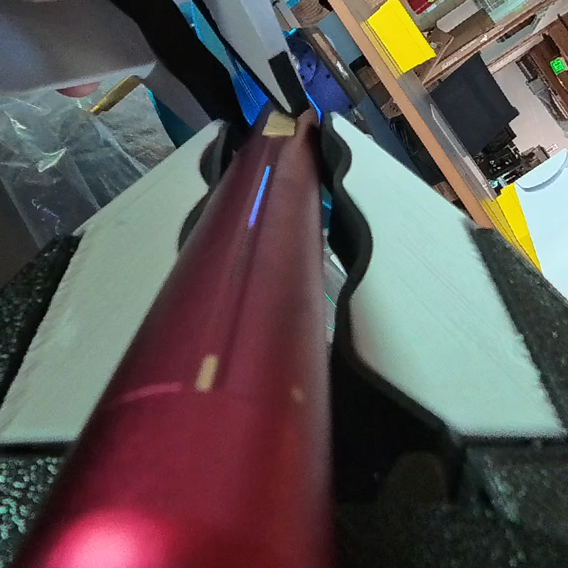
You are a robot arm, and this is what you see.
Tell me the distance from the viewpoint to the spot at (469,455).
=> about 6.7 centimeters
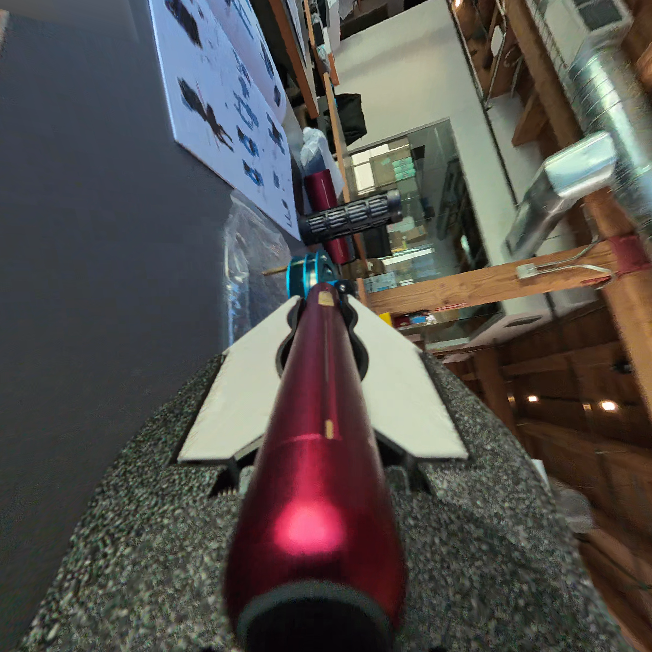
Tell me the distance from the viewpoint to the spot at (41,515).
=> about 9.9 centimeters
